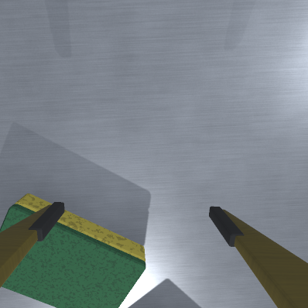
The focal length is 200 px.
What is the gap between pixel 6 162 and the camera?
148 millimetres

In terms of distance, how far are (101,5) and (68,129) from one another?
0.085 m

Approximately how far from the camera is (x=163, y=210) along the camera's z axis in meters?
0.171

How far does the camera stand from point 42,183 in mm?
155

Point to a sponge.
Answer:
[76, 264]

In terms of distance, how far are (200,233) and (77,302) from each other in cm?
11.9

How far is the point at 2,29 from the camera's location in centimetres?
13.0

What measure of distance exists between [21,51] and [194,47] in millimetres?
118

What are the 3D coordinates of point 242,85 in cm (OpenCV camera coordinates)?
(6.2, -4.9, 15.5)

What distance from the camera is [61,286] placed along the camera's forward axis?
5.87 inches

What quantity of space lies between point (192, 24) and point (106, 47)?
2.36 inches

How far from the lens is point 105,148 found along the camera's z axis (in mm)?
154

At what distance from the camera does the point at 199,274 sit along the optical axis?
190 mm

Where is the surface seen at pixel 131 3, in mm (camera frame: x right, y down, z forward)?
(-16, -97, 136)

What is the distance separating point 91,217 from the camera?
16.6 cm
